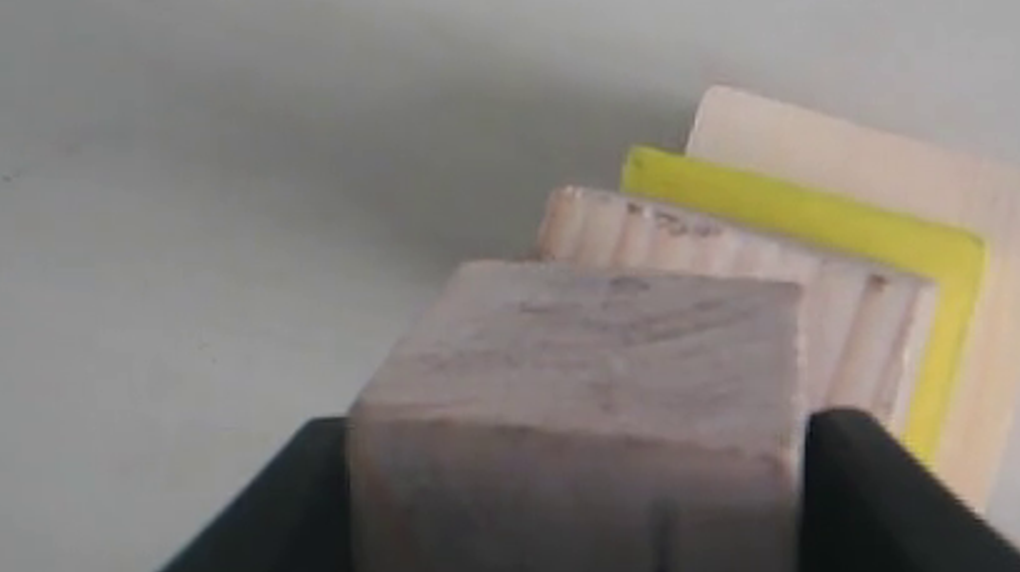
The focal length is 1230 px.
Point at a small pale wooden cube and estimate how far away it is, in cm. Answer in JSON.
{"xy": [571, 448], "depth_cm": 9.8}
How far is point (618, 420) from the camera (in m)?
0.100
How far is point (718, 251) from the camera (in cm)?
15.0
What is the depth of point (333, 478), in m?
0.104
